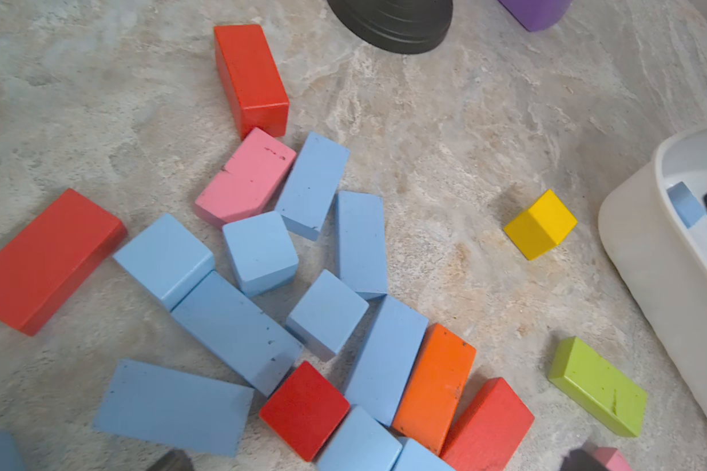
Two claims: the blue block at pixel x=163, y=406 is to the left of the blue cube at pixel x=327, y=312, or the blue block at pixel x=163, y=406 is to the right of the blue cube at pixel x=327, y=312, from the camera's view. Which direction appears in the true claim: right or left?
Left
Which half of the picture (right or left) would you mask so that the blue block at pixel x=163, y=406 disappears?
Left
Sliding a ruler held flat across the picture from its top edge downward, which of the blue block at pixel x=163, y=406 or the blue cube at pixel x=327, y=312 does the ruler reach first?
The blue cube
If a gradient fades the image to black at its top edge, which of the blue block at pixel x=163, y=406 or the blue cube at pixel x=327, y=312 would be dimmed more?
The blue cube
